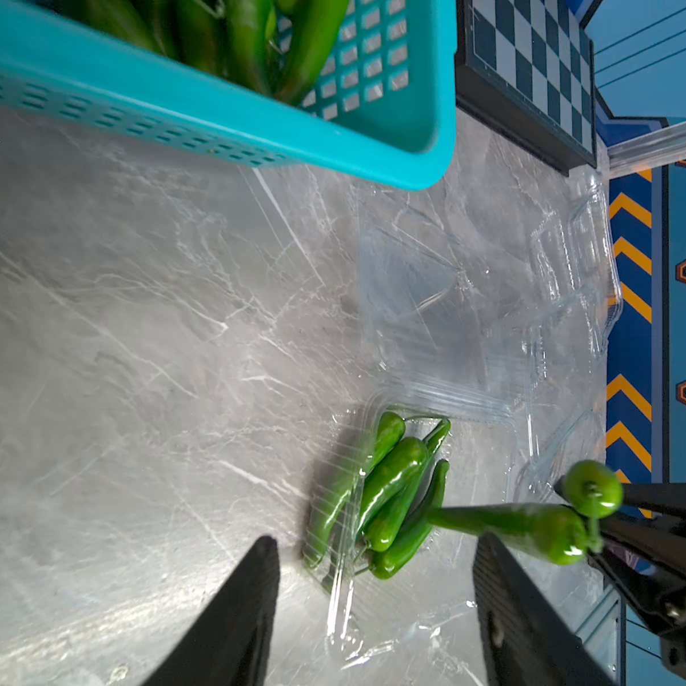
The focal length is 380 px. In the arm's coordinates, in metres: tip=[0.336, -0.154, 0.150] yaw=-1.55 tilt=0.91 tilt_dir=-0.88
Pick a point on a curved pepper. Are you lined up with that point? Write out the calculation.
Curved pepper: pixel (382, 530)
Where the gripper would land if lowered vertically: (190, 456)
Gap right in the picture: about 0.114 m
Gap up in the picture: about -0.061 m
Picture right, in the arm's axes = (cos(yaw), sin(yaw)) = (cos(-1.55), sin(-1.55)) = (0.021, -1.000)
Picture up, in the arm's axes = (-sin(yaw), cos(yaw)) = (1.000, 0.021)
Move = gap right * picture right + gap up * picture up = 0.114 * (0.021, -1.000) + (-0.061) * (1.000, 0.021) = (-0.059, -0.115) m
Goal = tip + move = (0.336, -0.154) + (-0.059, -0.115) = (0.277, -0.269) m
Distance to move = sqrt((-0.059)^2 + (-0.115)^2) = 0.129 m
Lined up (within 0.02 m)? 0.129 >= 0.02, so no
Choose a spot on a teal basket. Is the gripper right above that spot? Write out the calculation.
Teal basket: pixel (12, 72)
Where the gripper would land if lowered vertically: (190, 456)
Gap right in the picture: about -0.068 m
Gap up in the picture: about 0.099 m
Picture right, in the arm's axes = (cos(yaw), sin(yaw)) = (cos(-1.55), sin(-1.55)) = (0.021, -1.000)
Picture up, in the arm's axes = (-sin(yaw), cos(yaw)) = (1.000, 0.021)
Move = gap right * picture right + gap up * picture up = -0.068 * (0.021, -1.000) + 0.099 * (1.000, 0.021) = (0.098, 0.070) m
Goal = tip + move = (0.336, -0.154) + (0.098, 0.070) = (0.434, -0.084) m
Distance to move = sqrt(0.098^2 + 0.070^2) = 0.120 m
Lined up (within 0.02 m)? 0.120 >= 0.02, so no
